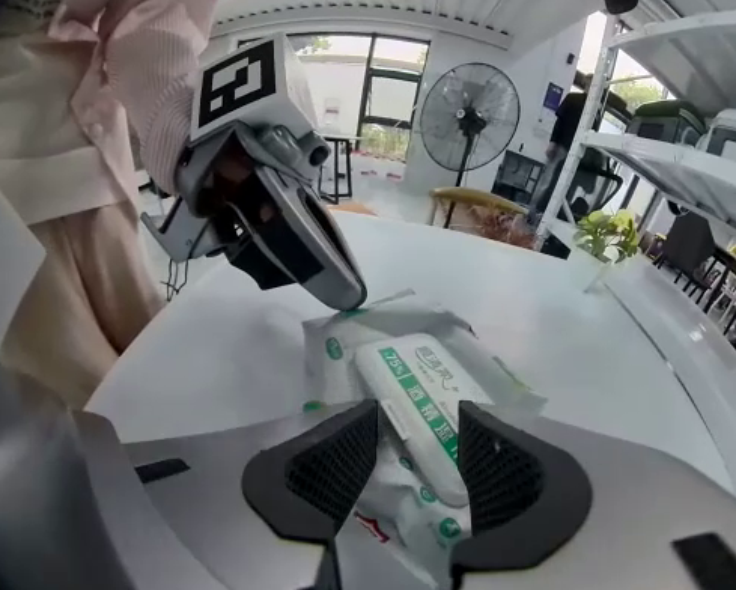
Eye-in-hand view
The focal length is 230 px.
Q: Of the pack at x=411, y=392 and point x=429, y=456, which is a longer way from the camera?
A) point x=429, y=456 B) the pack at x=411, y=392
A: B
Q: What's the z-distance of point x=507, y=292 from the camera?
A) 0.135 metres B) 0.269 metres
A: B
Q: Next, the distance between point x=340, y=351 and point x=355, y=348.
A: 0.010 metres
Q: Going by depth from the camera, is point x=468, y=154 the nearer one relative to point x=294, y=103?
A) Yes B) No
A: B
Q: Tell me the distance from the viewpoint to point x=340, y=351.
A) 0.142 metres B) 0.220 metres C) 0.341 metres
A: A
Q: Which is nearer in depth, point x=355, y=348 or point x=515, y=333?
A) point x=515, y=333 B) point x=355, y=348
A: B
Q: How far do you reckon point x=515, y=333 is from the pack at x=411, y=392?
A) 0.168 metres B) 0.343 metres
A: A
